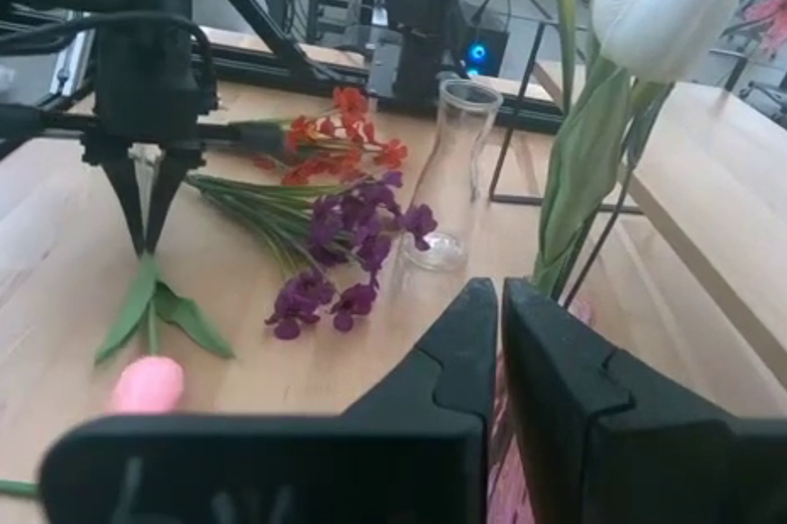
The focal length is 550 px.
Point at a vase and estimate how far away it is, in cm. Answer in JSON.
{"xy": [451, 191], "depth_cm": 43.5}
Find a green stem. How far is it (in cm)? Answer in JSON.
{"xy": [26, 492], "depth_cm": 3.5}
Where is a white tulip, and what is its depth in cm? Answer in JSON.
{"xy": [665, 0], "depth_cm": 13.2}
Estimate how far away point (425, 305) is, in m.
0.408
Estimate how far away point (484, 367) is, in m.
0.070
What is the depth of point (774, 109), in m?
3.523
